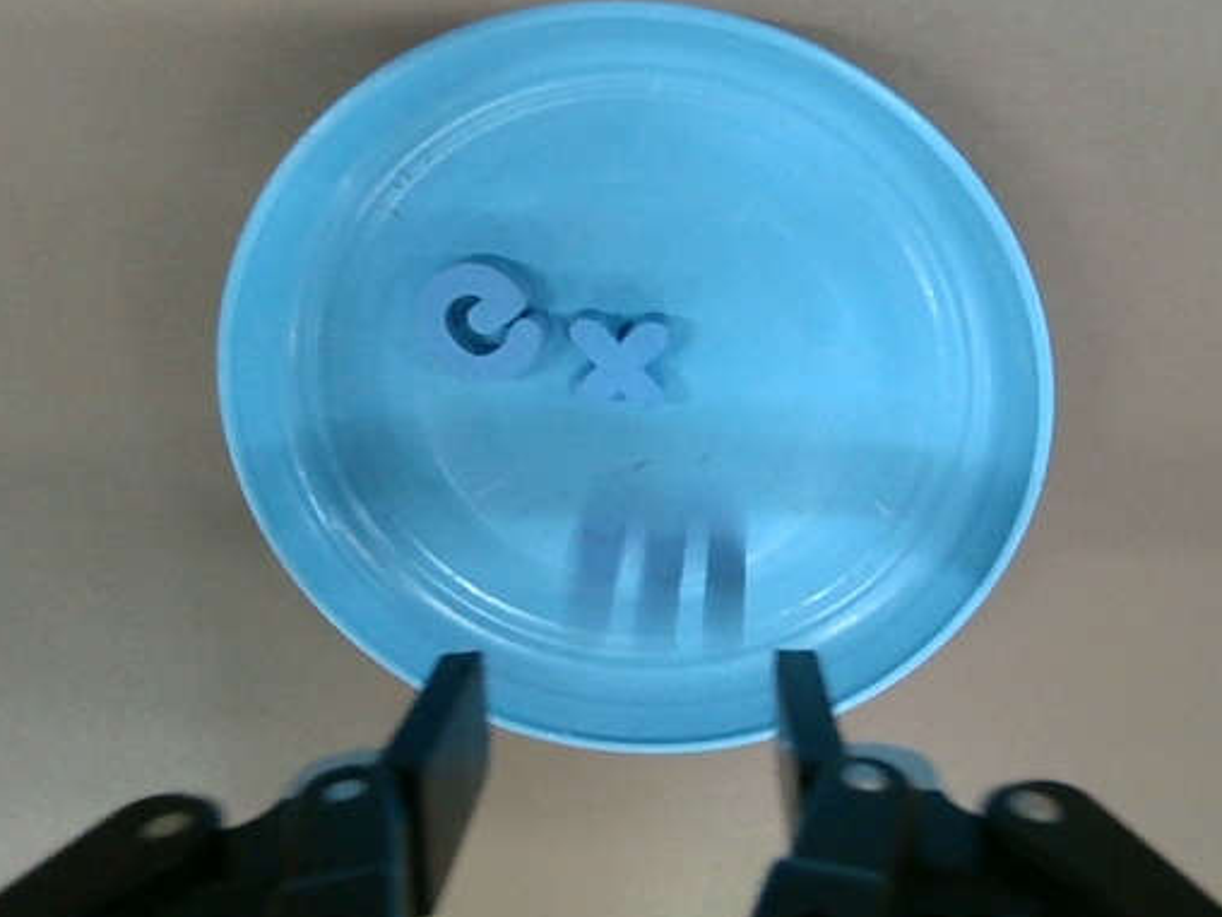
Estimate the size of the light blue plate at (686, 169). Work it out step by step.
Physical size ~ 19.2 cm
Edge pixels: (220, 376), (1050, 376)
Apparent size = 1050 - 220 = 830 px
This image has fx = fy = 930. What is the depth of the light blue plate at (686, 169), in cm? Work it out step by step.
Depth = focal length * physical size / apparent size = 930 * 19.2 / 830 = 21.5 cm
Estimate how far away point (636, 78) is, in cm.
20.3
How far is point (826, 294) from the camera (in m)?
0.23
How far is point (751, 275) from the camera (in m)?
0.23
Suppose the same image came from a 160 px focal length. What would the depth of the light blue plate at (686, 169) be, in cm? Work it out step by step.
Depth = focal length * physical size / apparent size = 160 * 19.2 / 830 = 3.7 cm
